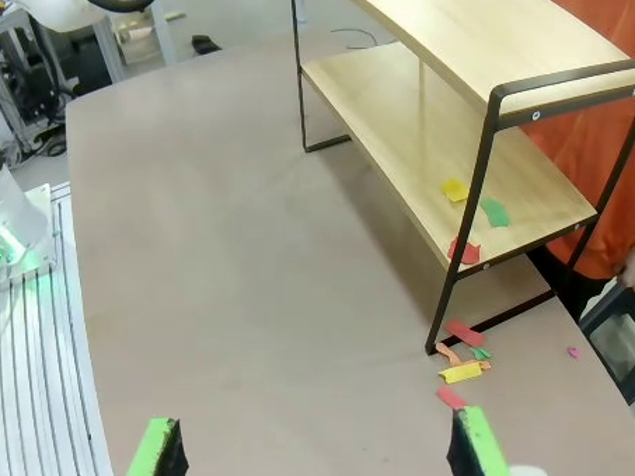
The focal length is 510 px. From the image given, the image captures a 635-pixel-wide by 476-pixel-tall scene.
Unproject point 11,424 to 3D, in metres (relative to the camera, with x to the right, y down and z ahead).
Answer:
(-0.491, 0.297, 0.670)

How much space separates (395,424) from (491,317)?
0.189 metres

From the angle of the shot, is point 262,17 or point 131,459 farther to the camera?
point 262,17

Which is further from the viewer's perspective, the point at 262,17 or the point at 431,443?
the point at 262,17

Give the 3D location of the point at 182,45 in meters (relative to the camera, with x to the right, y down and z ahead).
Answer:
(-0.787, -1.164, 2.809)

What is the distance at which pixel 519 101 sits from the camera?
32.7 cm

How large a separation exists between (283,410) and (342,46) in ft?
2.591

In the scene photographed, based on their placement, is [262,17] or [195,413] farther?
[262,17]

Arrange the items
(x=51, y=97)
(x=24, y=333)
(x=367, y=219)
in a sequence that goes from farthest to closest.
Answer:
(x=51, y=97) > (x=24, y=333) > (x=367, y=219)

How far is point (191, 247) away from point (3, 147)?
2073mm

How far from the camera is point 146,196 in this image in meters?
0.773

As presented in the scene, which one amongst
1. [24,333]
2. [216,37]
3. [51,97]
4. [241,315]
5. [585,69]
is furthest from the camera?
[216,37]

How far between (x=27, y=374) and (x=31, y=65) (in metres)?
2.327

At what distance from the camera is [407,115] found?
61.4cm

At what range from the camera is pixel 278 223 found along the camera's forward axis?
28.49 inches

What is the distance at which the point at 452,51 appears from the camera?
0.375 meters

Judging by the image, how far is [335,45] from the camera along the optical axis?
1.038 m

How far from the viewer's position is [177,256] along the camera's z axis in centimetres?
69.2

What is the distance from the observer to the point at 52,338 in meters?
0.776

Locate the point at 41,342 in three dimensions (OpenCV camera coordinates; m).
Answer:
(-0.476, 0.176, 0.769)

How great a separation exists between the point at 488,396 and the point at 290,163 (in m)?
0.466

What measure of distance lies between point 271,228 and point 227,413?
0.276 metres

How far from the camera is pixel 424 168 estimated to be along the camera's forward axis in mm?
551
